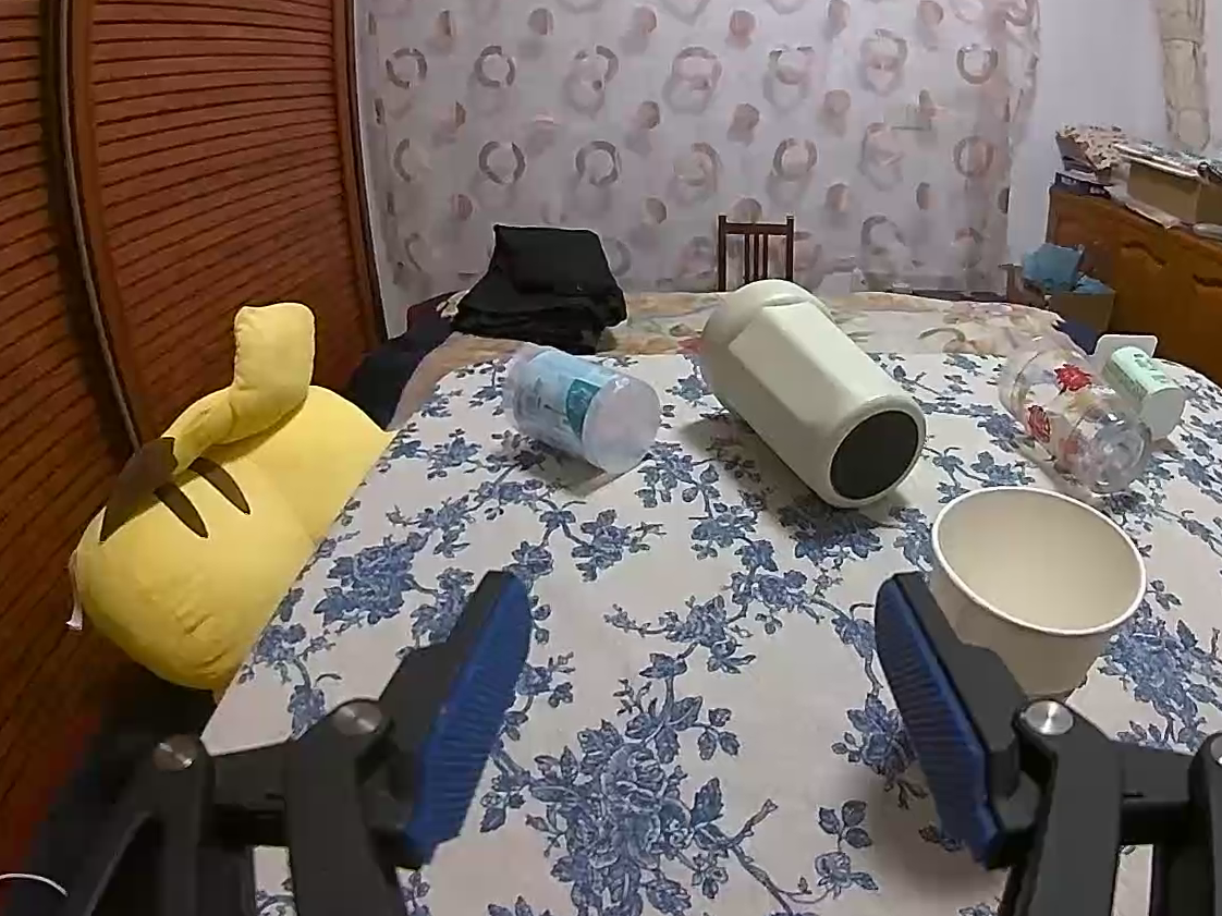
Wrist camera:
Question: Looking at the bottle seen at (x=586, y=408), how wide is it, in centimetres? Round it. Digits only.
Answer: 5

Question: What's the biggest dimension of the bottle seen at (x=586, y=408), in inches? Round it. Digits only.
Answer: 4

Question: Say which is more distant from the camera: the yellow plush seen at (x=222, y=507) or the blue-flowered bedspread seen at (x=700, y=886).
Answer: yellow plush

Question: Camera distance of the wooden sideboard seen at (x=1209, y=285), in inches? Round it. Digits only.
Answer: 53

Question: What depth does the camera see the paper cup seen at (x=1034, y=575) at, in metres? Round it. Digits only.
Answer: 0.20

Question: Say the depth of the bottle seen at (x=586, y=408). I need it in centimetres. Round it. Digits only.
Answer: 35

